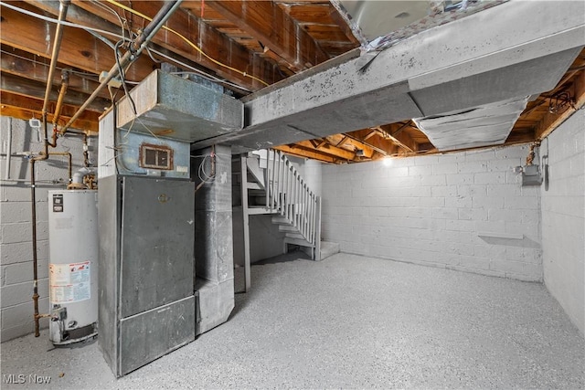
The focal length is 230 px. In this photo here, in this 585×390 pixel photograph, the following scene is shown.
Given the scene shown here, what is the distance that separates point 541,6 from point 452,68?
282mm

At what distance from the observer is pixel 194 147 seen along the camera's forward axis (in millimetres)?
2369

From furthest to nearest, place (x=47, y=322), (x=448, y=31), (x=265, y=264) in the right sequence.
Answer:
(x=265, y=264) > (x=47, y=322) > (x=448, y=31)

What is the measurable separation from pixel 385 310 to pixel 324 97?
236cm

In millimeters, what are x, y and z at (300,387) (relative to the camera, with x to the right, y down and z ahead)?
(52, 1280, 1552)

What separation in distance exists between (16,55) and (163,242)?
5.24 ft

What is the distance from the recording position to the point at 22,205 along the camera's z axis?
216 centimetres

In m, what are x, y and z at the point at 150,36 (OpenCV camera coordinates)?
(-0.59, -0.65, 0.96)

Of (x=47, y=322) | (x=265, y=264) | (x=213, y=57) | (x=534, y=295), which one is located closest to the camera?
(x=213, y=57)

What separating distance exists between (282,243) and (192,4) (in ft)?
14.6

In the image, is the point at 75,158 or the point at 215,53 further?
the point at 75,158

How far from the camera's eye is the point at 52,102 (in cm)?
224

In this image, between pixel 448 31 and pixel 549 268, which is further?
pixel 549 268

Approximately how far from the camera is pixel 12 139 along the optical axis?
83.4 inches

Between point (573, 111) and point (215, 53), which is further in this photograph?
point (573, 111)

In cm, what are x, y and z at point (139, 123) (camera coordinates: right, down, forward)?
(-111, -51, 169)

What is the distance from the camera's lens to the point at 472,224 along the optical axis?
3820 mm

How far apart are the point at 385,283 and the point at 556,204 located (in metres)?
2.16

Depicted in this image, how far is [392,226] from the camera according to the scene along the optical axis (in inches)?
183

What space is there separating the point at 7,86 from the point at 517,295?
5565 mm

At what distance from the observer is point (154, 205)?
1.83 m

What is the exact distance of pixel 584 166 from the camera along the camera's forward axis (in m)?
1.93

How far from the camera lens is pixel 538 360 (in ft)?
5.84
